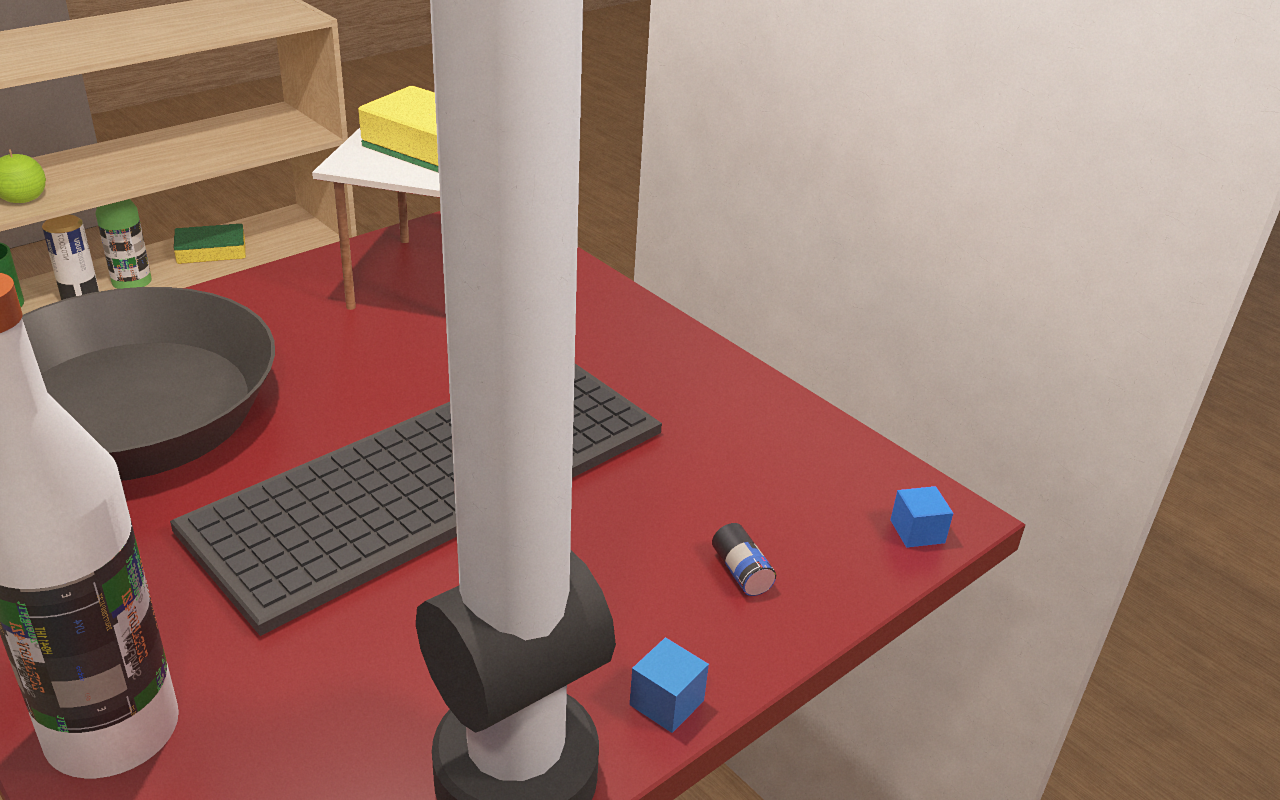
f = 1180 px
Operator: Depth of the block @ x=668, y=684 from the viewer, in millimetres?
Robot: About 713 millimetres
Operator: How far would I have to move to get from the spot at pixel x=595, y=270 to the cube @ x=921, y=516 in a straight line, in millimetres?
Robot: About 470 millimetres
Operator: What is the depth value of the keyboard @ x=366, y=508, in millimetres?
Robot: About 854 millimetres
